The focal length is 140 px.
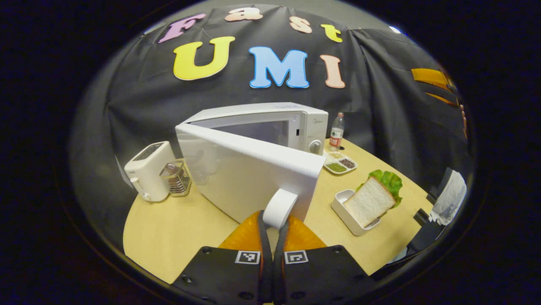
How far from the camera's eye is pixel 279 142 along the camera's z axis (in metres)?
0.53

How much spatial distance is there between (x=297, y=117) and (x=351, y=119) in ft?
2.21

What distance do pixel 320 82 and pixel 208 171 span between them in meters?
0.82

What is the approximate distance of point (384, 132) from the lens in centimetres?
71.6

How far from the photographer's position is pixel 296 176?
118 mm

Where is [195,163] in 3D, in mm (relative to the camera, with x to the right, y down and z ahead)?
(-167, 22, 269)

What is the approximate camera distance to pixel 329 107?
30.24 inches

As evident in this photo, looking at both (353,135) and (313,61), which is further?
(353,135)

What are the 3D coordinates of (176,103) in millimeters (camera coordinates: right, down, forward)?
(-468, -286, 509)

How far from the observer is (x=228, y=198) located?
0.24 m

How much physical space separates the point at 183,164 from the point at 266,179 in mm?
429

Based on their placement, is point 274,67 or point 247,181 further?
point 274,67

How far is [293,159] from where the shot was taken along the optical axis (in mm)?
123

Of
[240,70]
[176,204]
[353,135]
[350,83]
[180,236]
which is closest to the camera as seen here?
[180,236]

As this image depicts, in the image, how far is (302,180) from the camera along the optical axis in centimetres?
11.7

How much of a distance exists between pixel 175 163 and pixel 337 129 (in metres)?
0.77

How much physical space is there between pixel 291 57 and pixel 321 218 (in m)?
0.88

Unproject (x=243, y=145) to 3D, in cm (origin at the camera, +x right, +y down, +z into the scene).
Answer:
(-3.1, -1.2, 15.1)

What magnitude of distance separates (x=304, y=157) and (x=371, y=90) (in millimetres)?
1127

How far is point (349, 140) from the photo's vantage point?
0.89 meters

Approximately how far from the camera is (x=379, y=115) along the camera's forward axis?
722 mm

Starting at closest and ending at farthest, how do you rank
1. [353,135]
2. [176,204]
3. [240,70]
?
[176,204] < [240,70] < [353,135]
